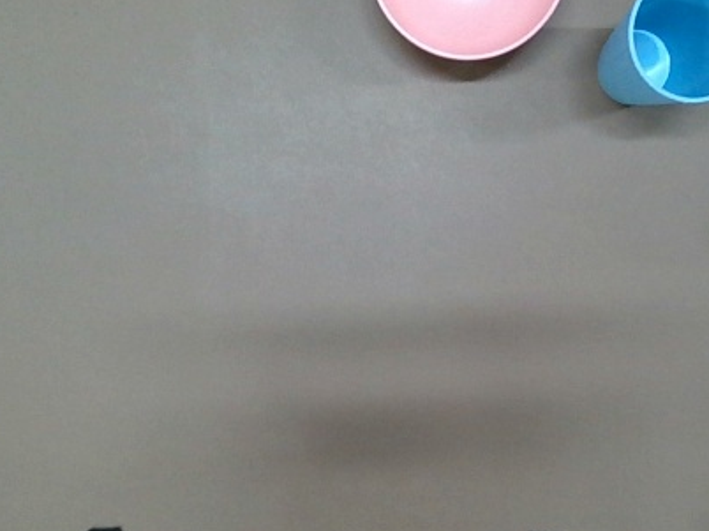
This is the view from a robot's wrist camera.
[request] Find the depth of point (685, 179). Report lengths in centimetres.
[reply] 51.5
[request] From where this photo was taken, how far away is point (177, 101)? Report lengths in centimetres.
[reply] 52.7
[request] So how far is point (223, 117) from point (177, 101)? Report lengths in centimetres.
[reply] 3.7
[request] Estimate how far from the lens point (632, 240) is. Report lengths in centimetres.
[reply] 52.0
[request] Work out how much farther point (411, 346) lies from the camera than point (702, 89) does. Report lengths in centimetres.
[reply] 8.7
